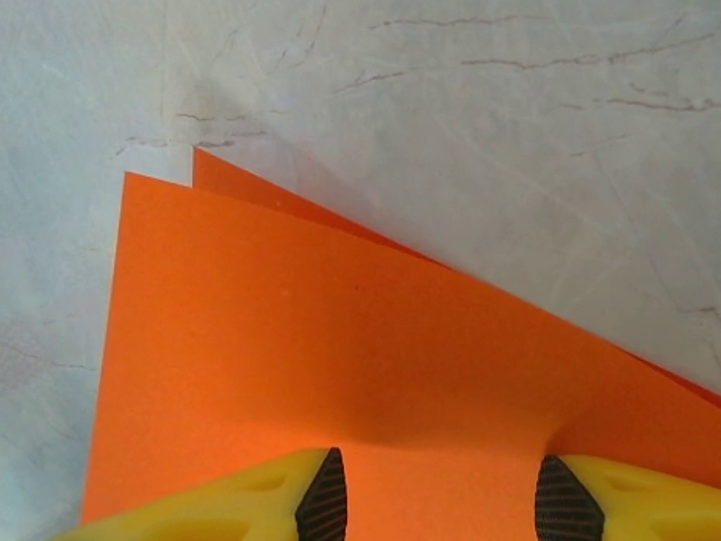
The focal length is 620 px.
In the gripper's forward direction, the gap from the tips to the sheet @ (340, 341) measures 1.6 cm.
